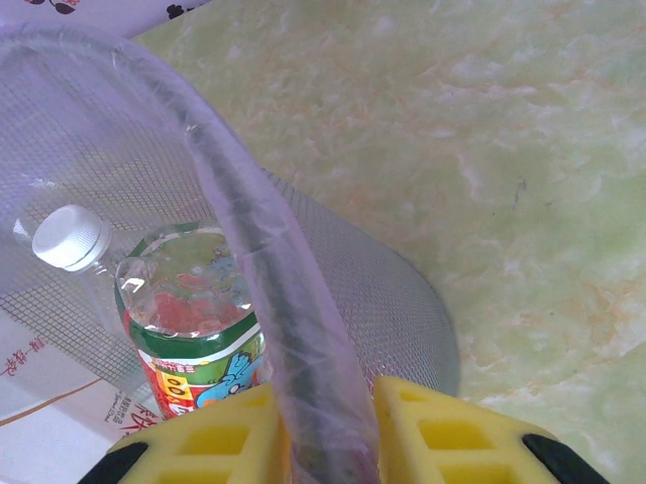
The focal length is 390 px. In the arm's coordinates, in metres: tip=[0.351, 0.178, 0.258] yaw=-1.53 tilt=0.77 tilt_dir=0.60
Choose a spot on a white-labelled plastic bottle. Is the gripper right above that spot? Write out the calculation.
White-labelled plastic bottle: at (73, 241)
Where the gripper would land: (476, 341)
Offset right in the picture ≈ -0.152 m
Offset up in the picture ≈ 0.058 m
Picture right, in the arm's axes = (cos(yaw), sin(yaw)) = (cos(-1.53), sin(-1.53)) = (0.041, -0.999)
Picture up, in the arm's axes = (-sin(yaw), cos(yaw)) = (0.999, 0.041)
Move = offset right × picture right + offset up × picture up = -0.152 × (0.041, -0.999) + 0.058 × (0.999, 0.041) = (0.052, 0.154) m
Target = tip + move = (0.351, 0.178) + (0.052, 0.154) = (0.403, 0.332) m
Length of the move = √(0.052² + 0.154²) = 0.163 m
Lined up (within 0.02 m)? 0.163 ≥ 0.02, so no
